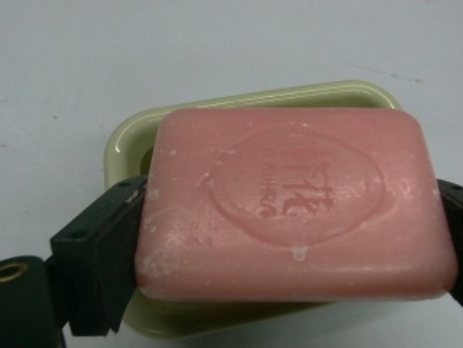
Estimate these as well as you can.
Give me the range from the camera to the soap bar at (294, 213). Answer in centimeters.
Around 7.3 cm
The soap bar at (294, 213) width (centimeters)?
Around 5.0 cm
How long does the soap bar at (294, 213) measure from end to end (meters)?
Around 0.073 m
